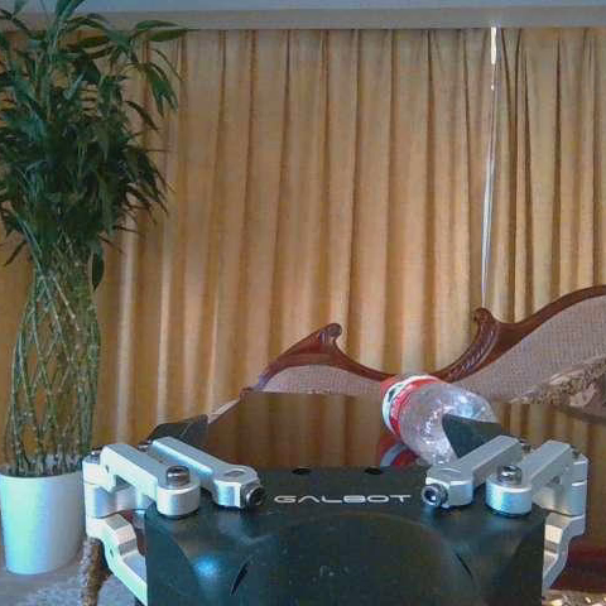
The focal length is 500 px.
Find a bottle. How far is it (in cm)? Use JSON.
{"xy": [418, 400], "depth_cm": 42.2}
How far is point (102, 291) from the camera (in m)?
2.43
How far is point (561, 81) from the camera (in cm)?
238.0
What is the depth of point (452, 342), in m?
2.34
